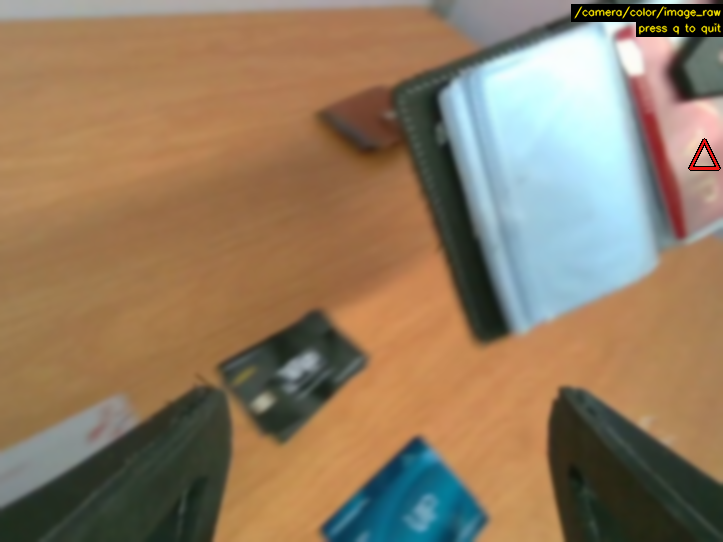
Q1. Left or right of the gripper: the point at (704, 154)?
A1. Right, that's it.

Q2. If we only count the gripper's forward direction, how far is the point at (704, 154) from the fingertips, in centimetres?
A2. 11.2 cm or so.

